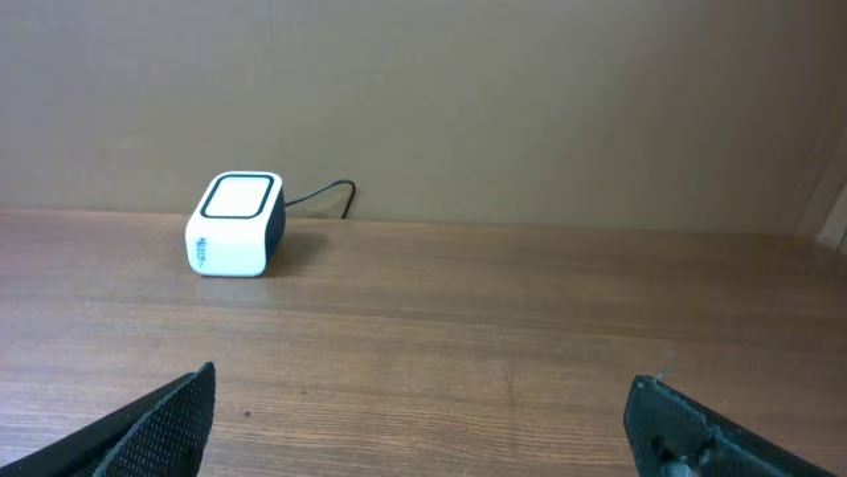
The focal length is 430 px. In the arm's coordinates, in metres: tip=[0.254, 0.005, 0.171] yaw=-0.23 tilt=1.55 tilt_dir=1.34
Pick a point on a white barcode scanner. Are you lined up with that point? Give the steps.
White barcode scanner: pixel (236, 223)
Where the gripper would land, going straight down: below the picture
Gap right in the picture ≈ -0.201 m
Gap up in the picture ≈ 0.363 m
Picture right, in the arm's axes = (cos(yaw), sin(yaw)) = (cos(-0.23), sin(-0.23)) = (0.974, -0.228)
Picture up, in the arm's axes = (-sin(yaw), cos(yaw)) = (0.228, 0.974)
Move = gap right * picture right + gap up * picture up = -0.201 * (0.974, -0.228) + 0.363 * (0.228, 0.974) = (-0.113, 0.399) m
Target = tip + move = (0.254, 0.005) + (-0.113, 0.399) = (0.141, 0.404) m
Length of the move = sqrt((-0.113)^2 + 0.399^2) = 0.415 m
Lined up (within 0.02 m)? 0.415 >= 0.02, so no
